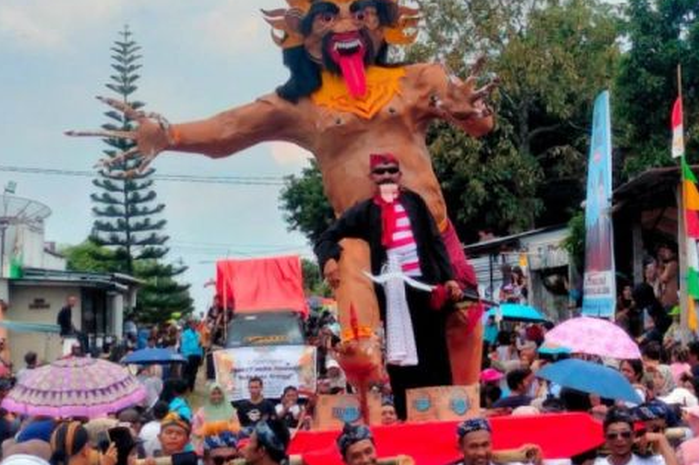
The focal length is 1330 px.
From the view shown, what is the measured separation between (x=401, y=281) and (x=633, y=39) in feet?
49.2

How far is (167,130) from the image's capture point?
1001 centimetres

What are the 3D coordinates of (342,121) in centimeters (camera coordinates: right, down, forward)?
(-5, -82, 991)

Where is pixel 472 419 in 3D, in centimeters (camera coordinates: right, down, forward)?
(63, 97, 684)

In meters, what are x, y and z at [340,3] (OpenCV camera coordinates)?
(-0.07, -1.71, 9.92)

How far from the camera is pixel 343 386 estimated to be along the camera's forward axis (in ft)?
43.6

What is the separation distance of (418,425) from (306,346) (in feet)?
43.8

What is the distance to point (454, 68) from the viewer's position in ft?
97.0

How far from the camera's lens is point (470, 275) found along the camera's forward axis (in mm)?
9515

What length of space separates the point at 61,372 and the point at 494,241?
17.1 m

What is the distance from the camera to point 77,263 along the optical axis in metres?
52.3

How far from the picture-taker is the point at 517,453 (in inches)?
262

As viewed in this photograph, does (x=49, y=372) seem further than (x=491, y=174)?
No

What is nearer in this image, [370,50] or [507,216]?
[370,50]

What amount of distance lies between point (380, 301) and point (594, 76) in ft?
72.3

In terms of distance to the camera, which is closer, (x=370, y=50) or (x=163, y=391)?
(x=370, y=50)

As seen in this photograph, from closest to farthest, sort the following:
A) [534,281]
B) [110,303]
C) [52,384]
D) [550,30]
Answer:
[52,384], [534,281], [550,30], [110,303]

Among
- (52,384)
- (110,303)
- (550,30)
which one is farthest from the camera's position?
(110,303)

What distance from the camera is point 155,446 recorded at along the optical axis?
29.5 feet

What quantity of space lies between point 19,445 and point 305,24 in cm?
418

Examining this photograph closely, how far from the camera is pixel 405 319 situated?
8953 millimetres

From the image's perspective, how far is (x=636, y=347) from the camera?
10816 mm

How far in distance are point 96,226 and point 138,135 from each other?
39.9 m
